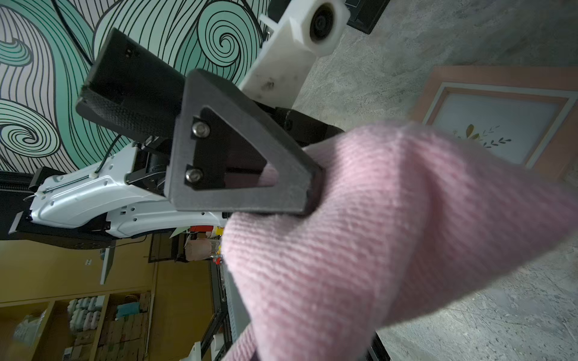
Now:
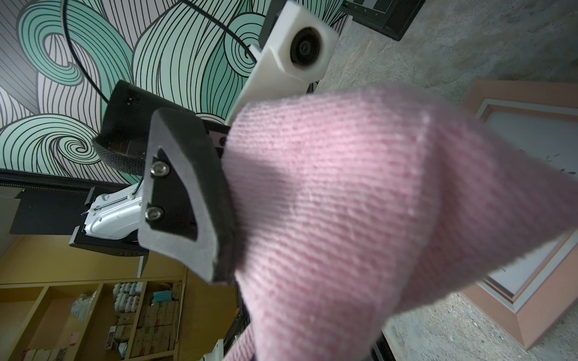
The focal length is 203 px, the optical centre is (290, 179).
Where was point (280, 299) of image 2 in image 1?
moved
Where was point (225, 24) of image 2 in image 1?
[199, 9]
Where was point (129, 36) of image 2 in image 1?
[90, 14]
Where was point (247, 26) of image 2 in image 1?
[221, 14]
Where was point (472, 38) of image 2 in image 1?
[431, 31]
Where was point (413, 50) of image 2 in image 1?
[381, 42]
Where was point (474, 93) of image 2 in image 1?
[433, 78]
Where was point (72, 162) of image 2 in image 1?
[18, 155]
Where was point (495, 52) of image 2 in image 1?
[449, 43]
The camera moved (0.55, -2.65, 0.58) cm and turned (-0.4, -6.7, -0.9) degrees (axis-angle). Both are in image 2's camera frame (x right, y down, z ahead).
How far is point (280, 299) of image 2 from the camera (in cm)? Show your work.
In image 1: it moved, so can't triangulate
Depth ~ 5.5 cm
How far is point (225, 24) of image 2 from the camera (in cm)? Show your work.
In image 1: (199, 9)
Lens distortion: small, but non-square pixels can throw off triangulation
Depth ~ 47.6 cm
